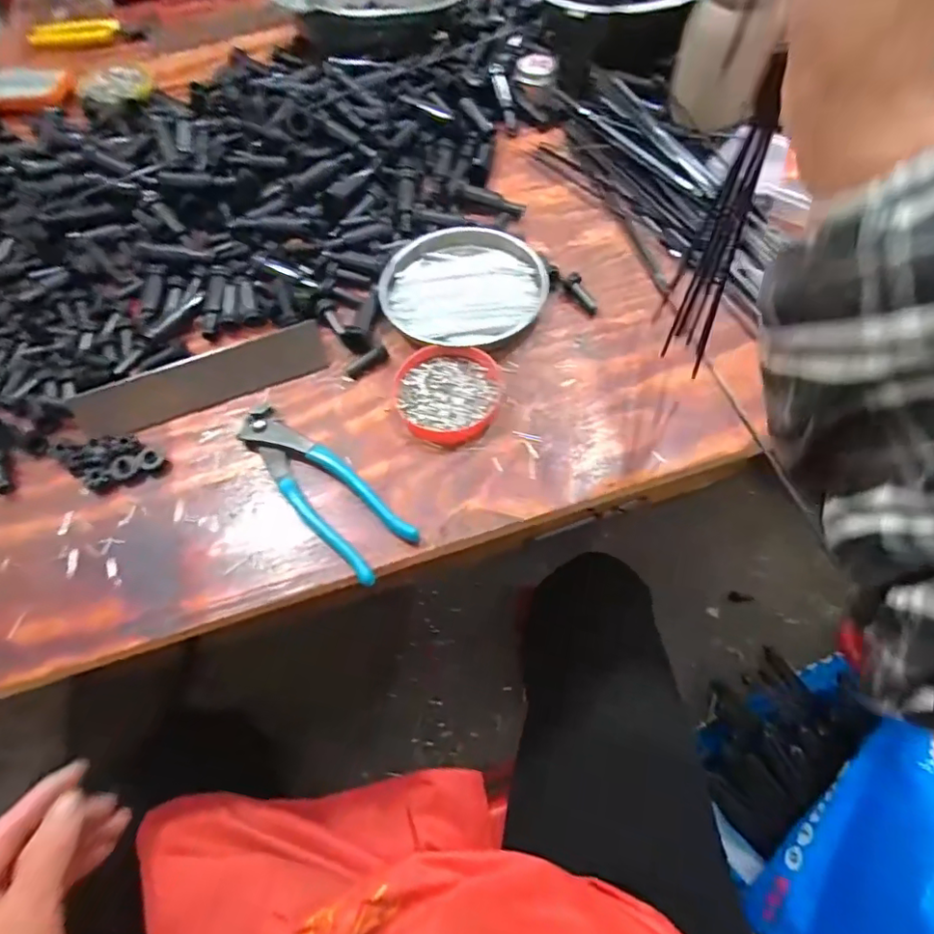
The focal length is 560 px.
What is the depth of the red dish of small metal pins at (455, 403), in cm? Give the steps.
Edge pixels: (395, 395), (501, 395)
Physical span across the view ≈ 8.0 cm
Apparent span = 501 - 395 = 106 px
Distance from the camera = focal length * physical span / apparent span = 560 * 8.0 / 106 = 42.3 cm
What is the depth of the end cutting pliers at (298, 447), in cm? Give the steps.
Edge pixels: (238, 431), (376, 580)
Physical span across the view ≈ 14.2 cm
Apparent span = sqrt((376 - 238)^2 + (580 - 431)^2) = 203 px
Distance from the camera = focal length * physical span / apparent span = 560 * 14.2 / 203 = 39.2 cm
